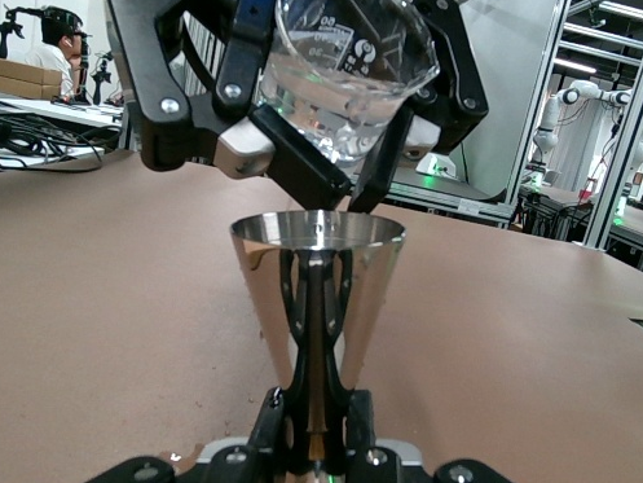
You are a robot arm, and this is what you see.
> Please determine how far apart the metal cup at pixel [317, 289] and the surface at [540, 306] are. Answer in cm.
Just about 61.6 cm.
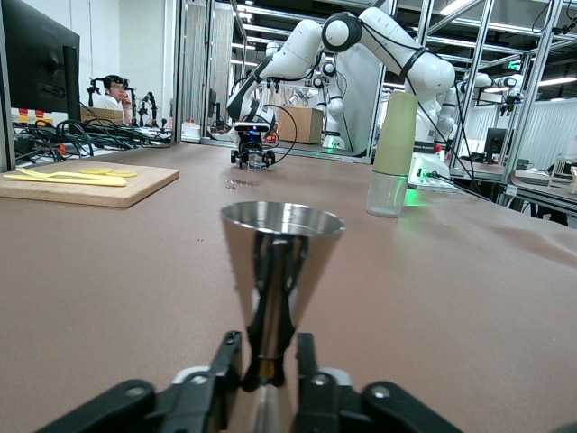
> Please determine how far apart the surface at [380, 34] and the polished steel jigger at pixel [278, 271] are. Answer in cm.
Just about 111.2 cm.
